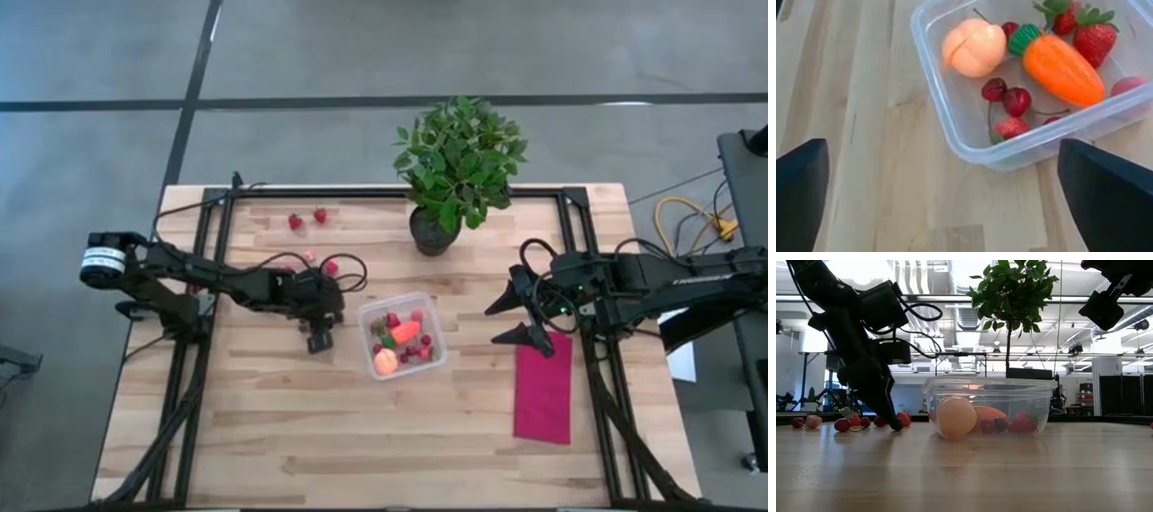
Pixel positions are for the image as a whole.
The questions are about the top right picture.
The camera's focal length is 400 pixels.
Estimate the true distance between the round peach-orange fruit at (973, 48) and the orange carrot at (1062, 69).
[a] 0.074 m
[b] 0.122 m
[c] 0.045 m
[a]
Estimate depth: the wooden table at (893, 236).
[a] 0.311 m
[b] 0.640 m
[a]
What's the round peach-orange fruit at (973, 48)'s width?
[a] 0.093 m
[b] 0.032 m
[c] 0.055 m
[c]
